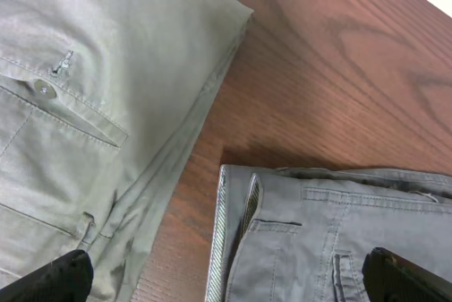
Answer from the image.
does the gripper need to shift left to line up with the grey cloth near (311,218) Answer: No
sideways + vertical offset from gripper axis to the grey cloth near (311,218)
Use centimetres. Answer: Right 7.3 cm and down 8.6 cm
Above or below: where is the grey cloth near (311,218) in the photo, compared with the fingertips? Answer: Above
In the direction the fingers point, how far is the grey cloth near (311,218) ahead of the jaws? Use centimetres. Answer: 13.9 cm
